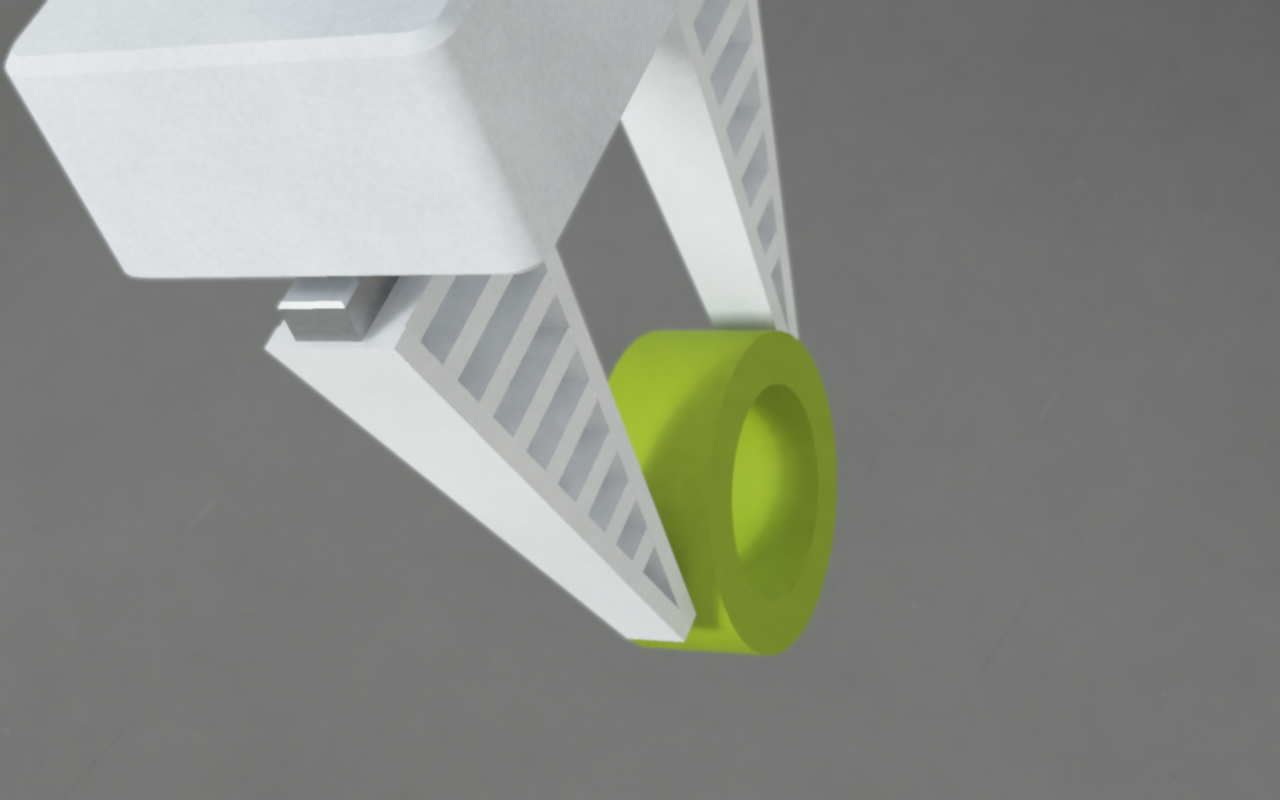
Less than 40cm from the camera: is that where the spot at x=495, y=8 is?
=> yes
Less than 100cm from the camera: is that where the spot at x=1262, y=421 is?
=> yes
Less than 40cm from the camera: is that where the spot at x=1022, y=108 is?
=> no
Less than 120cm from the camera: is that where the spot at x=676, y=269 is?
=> yes
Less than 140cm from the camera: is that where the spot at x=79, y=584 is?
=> yes
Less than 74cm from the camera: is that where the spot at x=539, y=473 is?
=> yes
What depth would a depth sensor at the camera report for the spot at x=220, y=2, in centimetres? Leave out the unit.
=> 25.4
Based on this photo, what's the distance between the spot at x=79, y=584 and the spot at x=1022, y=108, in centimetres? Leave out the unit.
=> 29.5
